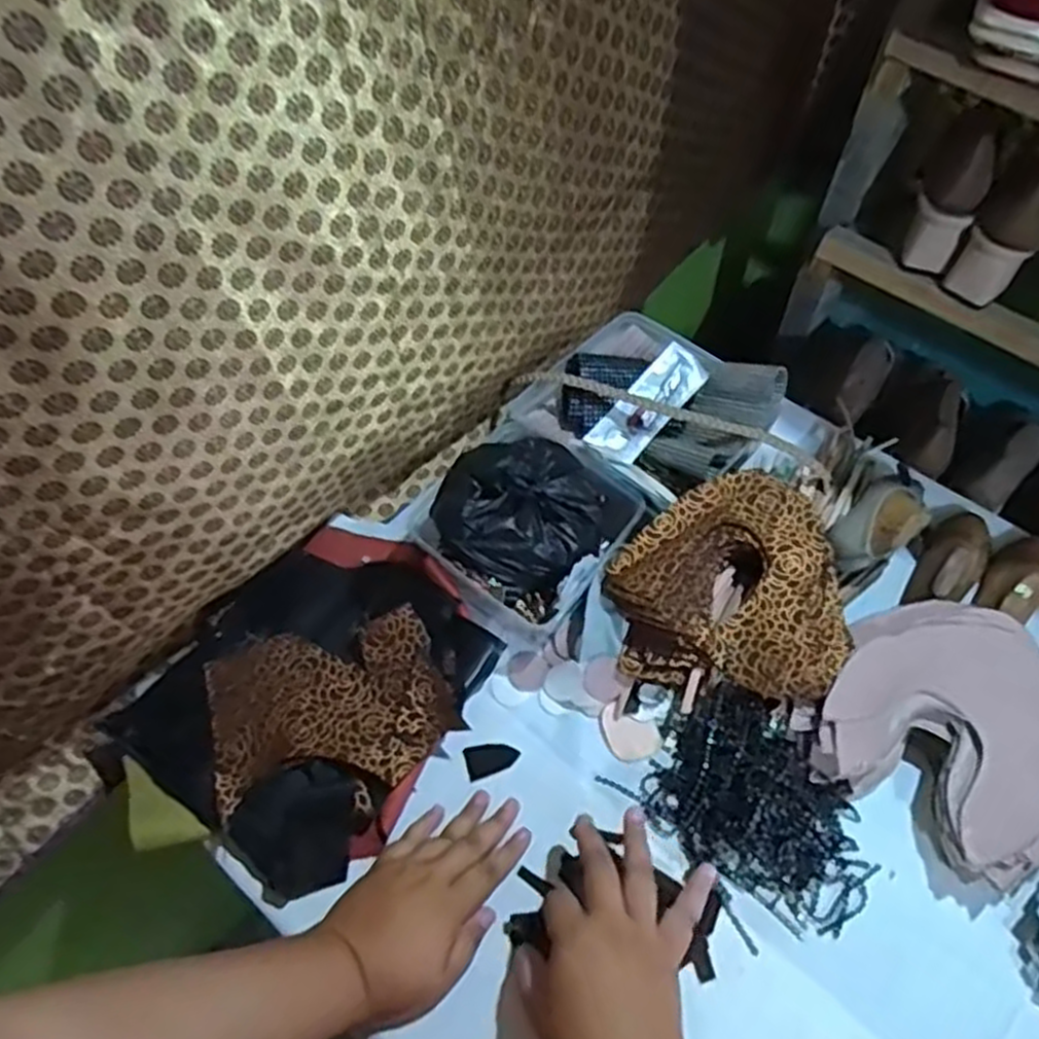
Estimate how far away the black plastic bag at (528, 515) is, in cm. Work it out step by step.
Opposite edges: (429, 515), (605, 515)
True size: about 15.1 cm
Apparent size = 605 - 429 = 176 px
Focal length: about 780 px
Distance = focal length * true size / apparent size = 780 * 15.1 / 176 = 66.9 cm
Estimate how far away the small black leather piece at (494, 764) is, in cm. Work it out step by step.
Opposite edges: (465, 767), (520, 751)
True size: about 4.5 cm
Apparent size = sqrt((520 - 465)^2 + (767 - 751)^2) = 57 px
Distance = focal length * true size / apparent size = 780 * 4.5 / 57 = 61.6 cm
